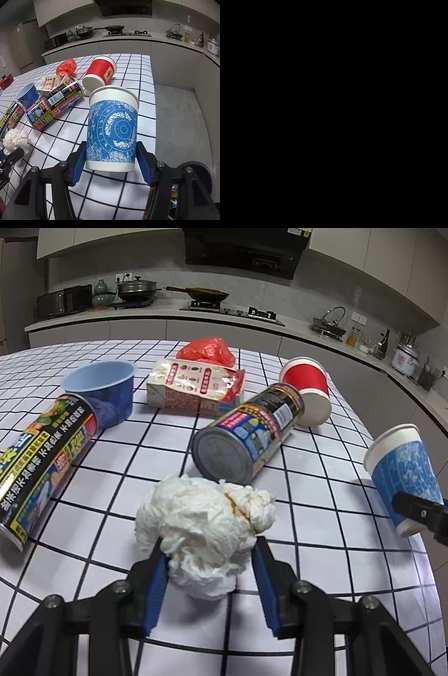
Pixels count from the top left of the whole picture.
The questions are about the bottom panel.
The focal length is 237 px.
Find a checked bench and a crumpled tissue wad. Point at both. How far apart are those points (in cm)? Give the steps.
Checked bench: pixel (314, 489), depth ≈ 20.0 cm
Crumpled tissue wad: pixel (205, 531), depth ≈ 9.7 cm
Difference across the image ≈ 9.7 cm
Depth difference = 20.0 - 9.7 = 10.3 cm
Distance = √(difference across the image² + depth difference²) = √(9.7² + 10.3²) = 14.1 cm
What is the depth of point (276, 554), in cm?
15.3
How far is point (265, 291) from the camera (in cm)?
144.5
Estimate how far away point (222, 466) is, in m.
0.174
